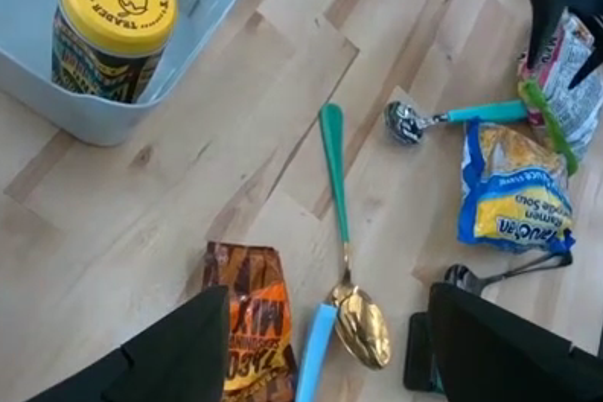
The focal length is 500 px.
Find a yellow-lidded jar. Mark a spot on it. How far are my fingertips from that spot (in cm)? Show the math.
Where the fingertips would meet: pixel (333, 304), depth ~ 11.0 cm
Yellow-lidded jar: pixel (119, 8), depth ~ 21.0 cm
Ahead = object depth - fingertip depth = 21.0 - 11.0 = 10.0 cm
Right of the fingertips ~ -8.2 cm
Down from the fingertips ~ -10.9 cm
Total distance = sqrt(ahead**2 + right**2 + down**2) = sqrt(10.0**2 + (-8.2)**2 + (-10.9)**2) = 16.9 cm
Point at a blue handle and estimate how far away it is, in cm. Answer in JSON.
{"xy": [325, 317], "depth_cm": 33.0}
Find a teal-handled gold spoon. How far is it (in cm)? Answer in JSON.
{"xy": [363, 329], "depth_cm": 33.4}
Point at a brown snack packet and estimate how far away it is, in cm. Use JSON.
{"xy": [244, 267], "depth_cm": 29.1}
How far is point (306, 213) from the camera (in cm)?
36.2
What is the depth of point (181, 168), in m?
0.326
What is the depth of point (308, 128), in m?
0.380
